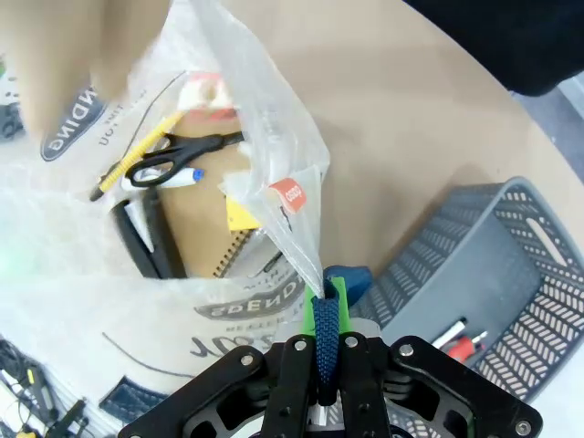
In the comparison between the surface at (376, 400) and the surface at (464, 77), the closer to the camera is the surface at (376, 400).
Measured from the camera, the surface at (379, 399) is 7.9 centimeters away.
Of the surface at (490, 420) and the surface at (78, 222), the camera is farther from the surface at (78, 222).
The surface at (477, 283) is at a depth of 34.5 centimeters.
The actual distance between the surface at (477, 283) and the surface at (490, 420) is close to 32.2 centimeters.
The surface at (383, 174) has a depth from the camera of 35.6 centimeters.
